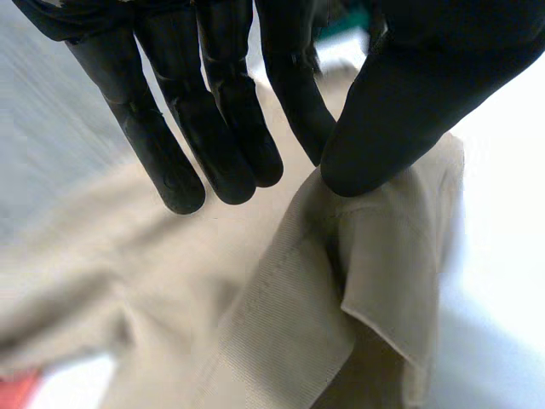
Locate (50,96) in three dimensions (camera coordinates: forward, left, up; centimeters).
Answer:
(63.1, 42.4, 21.1)

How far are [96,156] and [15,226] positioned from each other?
197mm

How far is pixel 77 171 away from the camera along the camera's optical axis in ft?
2.21

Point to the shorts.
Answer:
(367, 255)

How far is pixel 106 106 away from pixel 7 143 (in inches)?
7.43

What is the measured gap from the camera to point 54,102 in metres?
0.64

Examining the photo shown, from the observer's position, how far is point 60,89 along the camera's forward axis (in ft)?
2.10

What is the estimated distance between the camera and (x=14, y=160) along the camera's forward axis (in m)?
0.61

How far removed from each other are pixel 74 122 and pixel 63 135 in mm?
34

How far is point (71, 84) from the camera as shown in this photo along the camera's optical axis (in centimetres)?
64.8

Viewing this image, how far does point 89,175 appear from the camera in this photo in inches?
27.12

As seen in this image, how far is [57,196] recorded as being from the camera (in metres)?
0.66

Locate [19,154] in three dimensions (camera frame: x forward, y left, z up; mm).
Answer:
(616, 473, 98)

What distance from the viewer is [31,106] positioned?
2.024 ft
